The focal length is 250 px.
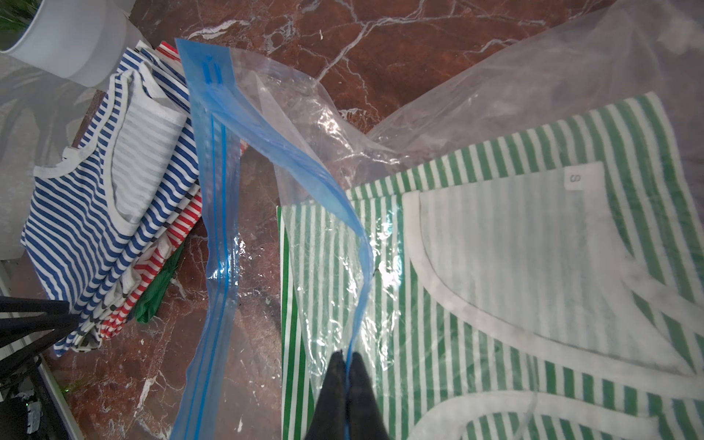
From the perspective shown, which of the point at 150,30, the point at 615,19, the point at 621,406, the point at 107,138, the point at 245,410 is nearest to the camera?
the point at 621,406

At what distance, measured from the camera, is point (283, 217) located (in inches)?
9.78

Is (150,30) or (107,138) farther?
(150,30)

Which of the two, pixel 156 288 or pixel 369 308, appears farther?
pixel 156 288

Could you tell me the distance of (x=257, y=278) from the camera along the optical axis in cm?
25.7

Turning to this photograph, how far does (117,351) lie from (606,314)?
1.624 ft

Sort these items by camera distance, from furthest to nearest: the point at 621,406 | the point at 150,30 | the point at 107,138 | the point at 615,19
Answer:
the point at 150,30 → the point at 107,138 → the point at 615,19 → the point at 621,406

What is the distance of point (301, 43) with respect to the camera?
0.282 metres

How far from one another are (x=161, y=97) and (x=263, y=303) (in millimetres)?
223

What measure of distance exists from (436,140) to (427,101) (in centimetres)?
3.7

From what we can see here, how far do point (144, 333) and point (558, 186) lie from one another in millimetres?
445

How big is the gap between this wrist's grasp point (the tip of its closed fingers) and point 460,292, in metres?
0.122

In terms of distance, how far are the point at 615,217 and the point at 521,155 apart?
2.58 inches

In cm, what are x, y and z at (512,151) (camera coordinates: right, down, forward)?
(12.4, -4.8, 18.3)

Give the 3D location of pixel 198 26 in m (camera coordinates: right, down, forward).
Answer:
(-0.211, -0.260, 0.354)

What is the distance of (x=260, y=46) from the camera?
30.4 centimetres

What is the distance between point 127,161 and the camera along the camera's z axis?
0.262 meters

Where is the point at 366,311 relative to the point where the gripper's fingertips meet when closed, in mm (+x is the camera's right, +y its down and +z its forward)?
(17, 19, 111)

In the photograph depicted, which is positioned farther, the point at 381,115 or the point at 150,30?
the point at 150,30

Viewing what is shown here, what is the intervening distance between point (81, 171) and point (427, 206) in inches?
15.58

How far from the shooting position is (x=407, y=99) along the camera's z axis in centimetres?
22.7

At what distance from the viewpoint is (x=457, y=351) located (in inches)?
7.03

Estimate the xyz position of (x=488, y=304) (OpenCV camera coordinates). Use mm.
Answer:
(102, 55, 176)

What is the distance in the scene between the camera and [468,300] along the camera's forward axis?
0.592 ft

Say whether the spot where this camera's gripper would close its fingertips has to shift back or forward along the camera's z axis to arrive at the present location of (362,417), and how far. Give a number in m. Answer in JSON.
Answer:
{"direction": "back", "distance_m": 0.030}

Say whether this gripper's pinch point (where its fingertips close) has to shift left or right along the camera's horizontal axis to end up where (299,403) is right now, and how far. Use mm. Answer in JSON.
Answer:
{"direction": "left", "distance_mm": 40}

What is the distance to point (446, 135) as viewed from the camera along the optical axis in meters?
0.205
